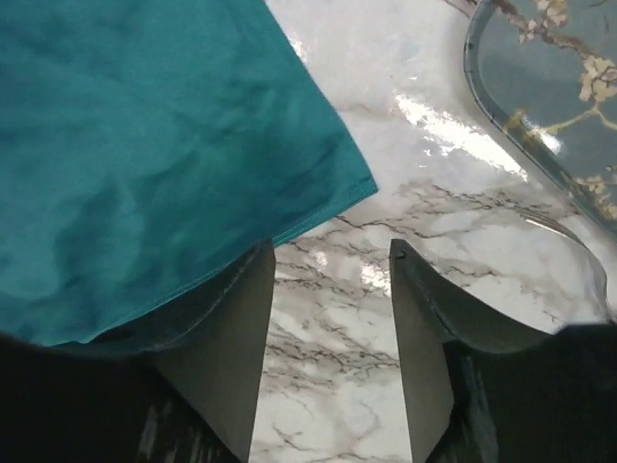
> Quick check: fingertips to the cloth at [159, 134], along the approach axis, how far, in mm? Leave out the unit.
101
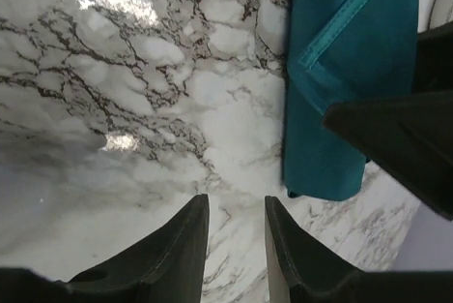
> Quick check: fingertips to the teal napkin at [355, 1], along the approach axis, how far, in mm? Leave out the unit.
92
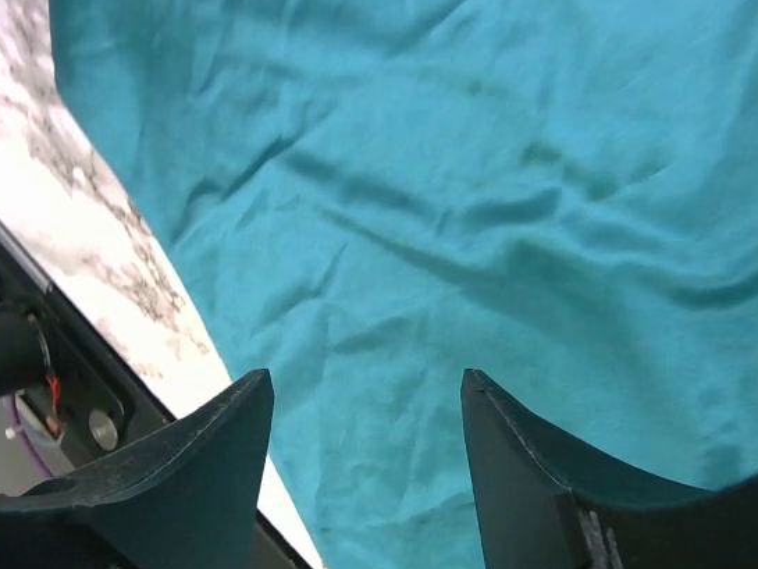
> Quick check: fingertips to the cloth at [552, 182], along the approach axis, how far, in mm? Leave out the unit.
81
